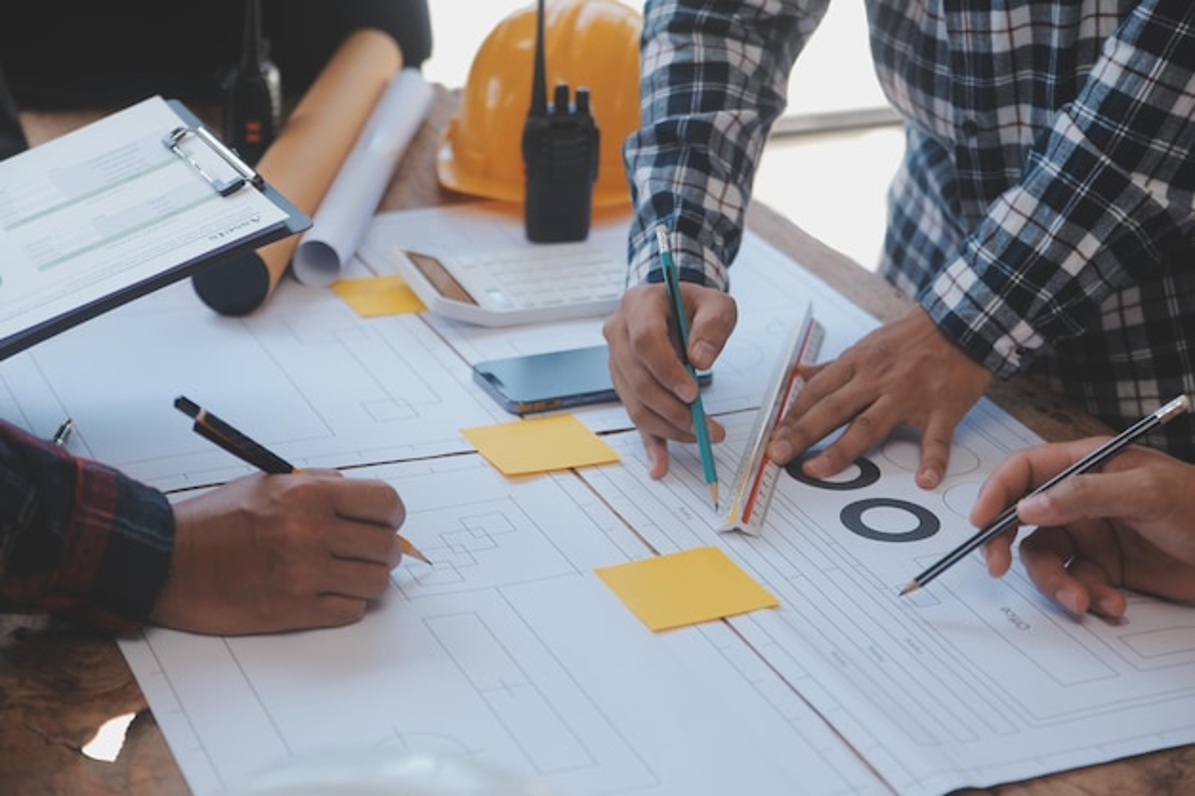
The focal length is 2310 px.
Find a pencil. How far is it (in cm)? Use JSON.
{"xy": [1062, 476], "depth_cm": 126.5}
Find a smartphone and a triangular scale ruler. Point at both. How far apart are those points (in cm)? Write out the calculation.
Smartphone: pixel (552, 380), depth ≈ 147.8 cm
Triangular scale ruler: pixel (766, 420), depth ≈ 144.2 cm
Gap in the image plane ≈ 13.7 cm
Depth gap = 147.8 − 144.2 = 3.6 cm
Total distance = √(gap in the image plane² + depth gap²) = √(13.7² + 3.6²) = 14.2 cm
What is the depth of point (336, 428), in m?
1.414
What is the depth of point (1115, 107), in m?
1.390
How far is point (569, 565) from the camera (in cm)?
127.3
